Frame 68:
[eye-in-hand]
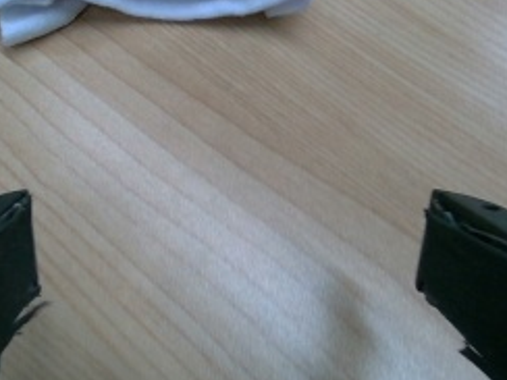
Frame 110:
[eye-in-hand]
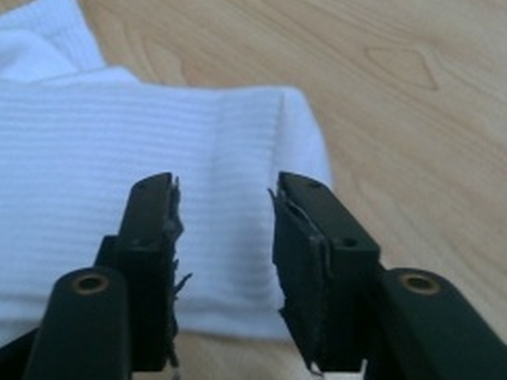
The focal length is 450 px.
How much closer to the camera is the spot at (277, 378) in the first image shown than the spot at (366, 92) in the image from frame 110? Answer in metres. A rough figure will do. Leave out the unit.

0.06

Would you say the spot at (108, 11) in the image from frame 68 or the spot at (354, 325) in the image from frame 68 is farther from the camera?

spot at (108, 11) in the image from frame 68

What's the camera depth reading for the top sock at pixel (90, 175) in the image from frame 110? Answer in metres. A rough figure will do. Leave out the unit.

0.14

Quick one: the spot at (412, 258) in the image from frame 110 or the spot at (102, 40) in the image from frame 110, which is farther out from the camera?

spot at (102, 40) in the image from frame 110

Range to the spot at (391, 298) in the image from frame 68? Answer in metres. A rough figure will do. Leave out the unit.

0.13

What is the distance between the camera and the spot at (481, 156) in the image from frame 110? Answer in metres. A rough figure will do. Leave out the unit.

0.17

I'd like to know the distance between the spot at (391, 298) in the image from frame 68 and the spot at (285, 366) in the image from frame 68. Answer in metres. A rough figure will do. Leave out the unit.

0.04

